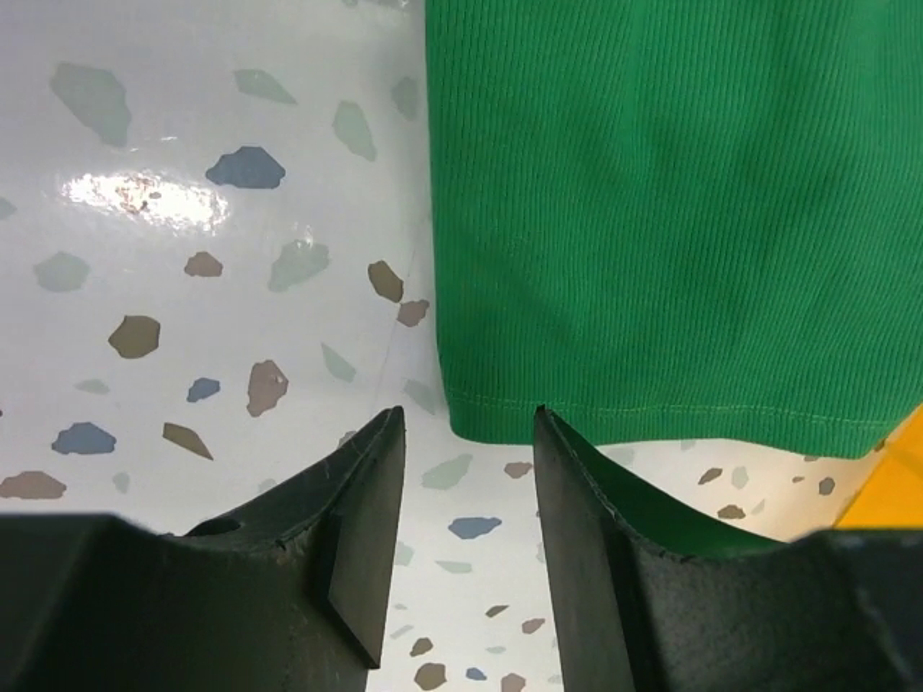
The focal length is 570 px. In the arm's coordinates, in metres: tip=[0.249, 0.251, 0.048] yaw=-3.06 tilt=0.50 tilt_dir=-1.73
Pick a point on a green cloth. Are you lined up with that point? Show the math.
Green cloth: at (678, 183)
Going straight down, the gripper lands at: (457, 379)
Error right in the image ≈ 0.059 m
Error up in the image ≈ 0.058 m
Image right, in the arm's axes = (cos(yaw), sin(yaw)) = (cos(-3.06), sin(-3.06)) = (-0.997, -0.082)
Image up, in the arm's axes = (-sin(yaw), cos(yaw)) = (0.082, -0.997)
Move = error right · image right + error up · image up = 0.059 · (-0.997, -0.082) + 0.058 · (0.082, -0.997) = (-0.054, -0.063) m
Target = tip + move = (0.249, 0.251) + (-0.054, -0.063) = (0.195, 0.188) m
Length of the move = √((-0.054)² + (-0.063)²) = 0.083 m
Lined up (within 0.02 m)? 0.083 ≥ 0.02, so no
